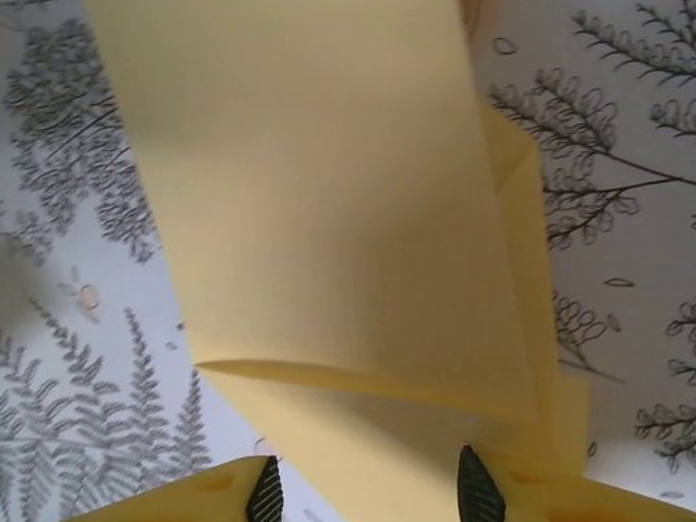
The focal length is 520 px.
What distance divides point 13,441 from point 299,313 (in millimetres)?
137

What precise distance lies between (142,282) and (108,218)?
0.069 ft

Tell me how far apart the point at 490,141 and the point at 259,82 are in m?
0.054

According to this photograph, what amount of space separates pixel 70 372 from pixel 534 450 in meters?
0.145

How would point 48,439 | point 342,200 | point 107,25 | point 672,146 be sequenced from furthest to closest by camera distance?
1. point 48,439
2. point 107,25
3. point 342,200
4. point 672,146

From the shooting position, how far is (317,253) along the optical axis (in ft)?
0.397

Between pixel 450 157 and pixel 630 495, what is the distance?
6.6 centimetres

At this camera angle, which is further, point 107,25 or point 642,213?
point 107,25

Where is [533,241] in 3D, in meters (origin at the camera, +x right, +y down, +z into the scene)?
(0.037, -0.004, 0.101)

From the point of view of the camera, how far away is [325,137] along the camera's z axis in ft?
0.378

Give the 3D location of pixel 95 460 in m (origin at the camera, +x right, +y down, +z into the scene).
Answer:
(-0.084, 0.067, 0.170)

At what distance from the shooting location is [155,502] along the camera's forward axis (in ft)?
0.233

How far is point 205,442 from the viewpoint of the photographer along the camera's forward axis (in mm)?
148

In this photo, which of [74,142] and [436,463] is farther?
[74,142]

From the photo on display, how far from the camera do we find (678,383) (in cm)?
9.5

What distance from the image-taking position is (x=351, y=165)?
11.3cm

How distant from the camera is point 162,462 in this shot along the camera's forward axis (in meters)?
0.157

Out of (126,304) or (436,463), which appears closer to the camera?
(436,463)

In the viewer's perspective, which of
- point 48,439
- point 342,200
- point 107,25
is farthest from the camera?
point 48,439

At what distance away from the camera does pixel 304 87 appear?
115 millimetres

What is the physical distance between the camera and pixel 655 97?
90 mm

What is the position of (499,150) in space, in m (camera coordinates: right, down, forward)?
(0.030, -0.022, 0.102)
